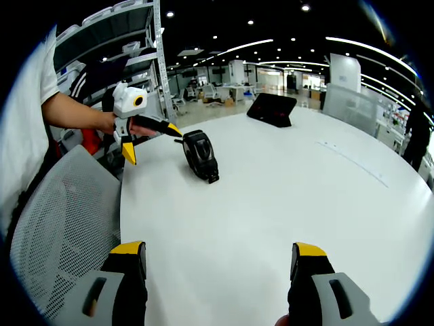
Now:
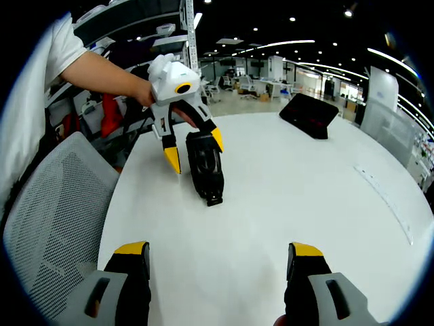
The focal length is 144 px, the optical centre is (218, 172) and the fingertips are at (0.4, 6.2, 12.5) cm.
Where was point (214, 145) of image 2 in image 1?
[206, 138]
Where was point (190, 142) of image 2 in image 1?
[188, 139]
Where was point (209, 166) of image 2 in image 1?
[206, 152]
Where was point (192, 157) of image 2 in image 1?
[193, 148]
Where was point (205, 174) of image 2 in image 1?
[203, 160]
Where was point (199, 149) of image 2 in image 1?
[197, 141]
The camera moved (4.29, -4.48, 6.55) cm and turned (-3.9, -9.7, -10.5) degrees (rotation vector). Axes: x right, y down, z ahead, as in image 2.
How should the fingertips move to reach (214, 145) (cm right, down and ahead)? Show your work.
Match in image 1: (206, 138)
Lens distortion: small
With the camera's turn undone = (206, 138) rotated by (3.9, 9.7, 10.5) degrees = (238, 128)
Shift in x = 238 - 214 = 24 px
Pixels from centre = 238 - 218 = 20 px
Depth = (focal length * move right - pixels from centre * move ahead) / shift = (144 * 4.29 - 20 * 6.55) / 24 = (617.76 - 131) / 24 = 486.76 / 24 = 20.3 cm
Right of the camera = (x - centre x) * depth / focal length = (214 - 218) * 20.3 / 144 = -0.6 cm
Down from the camera = (y - centre y) * depth / focal length = (145 - 172) * 20.3 / 144 = -3.8 cm
Offset = (right, down, depth) - fingertips = (-0.6, -3.8, 20.3) - (0.4, 6.2, 12.5) = (-1.0, -10.0, 7.8) cm
Between the fingers? no
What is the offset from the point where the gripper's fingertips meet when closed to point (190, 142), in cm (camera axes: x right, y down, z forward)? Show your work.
Match in image 1: (188, 139)
Lens distortion: small
With the camera's turn undone = (188, 139) rotated by (3.9, 9.7, 10.5) degrees = (220, 126)
Shift in x = 220 - 190 = 30 px
Pixels from centre = 220 - 218 = 2 px
Depth = (focal length * move right - pixels from centre * move ahead) / shift = (144 * 4.29 - 2 * 6.55) / 30 = (617.76 - 13.1) / 30 = 604.66 / 30 = 20.2 cm
Right of the camera ≈ -4.1 cm
Down from the camera ≈ -4.4 cm
Offset = (right, down, depth) - fingertips = (-4.1, -4.4, 20.2) - (0.4, 6.2, 12.5) = (-4.5, -10.6, 7.7) cm
Between the fingers? no
